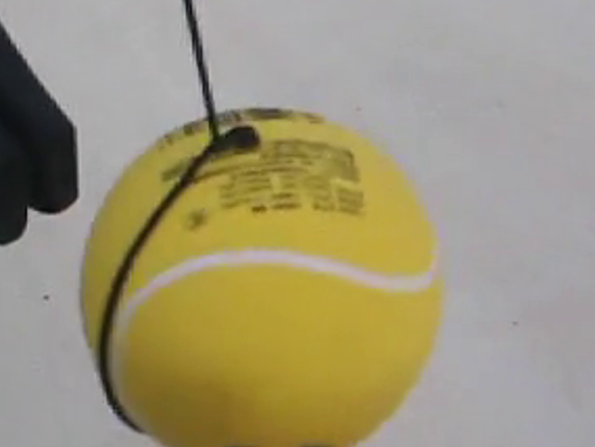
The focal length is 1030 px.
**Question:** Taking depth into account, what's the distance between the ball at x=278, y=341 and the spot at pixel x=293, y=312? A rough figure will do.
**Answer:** 4 millimeters

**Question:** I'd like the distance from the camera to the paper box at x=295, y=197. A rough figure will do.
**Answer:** not in frame

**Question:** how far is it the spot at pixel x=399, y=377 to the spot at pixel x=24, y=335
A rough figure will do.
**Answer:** 236 millimeters

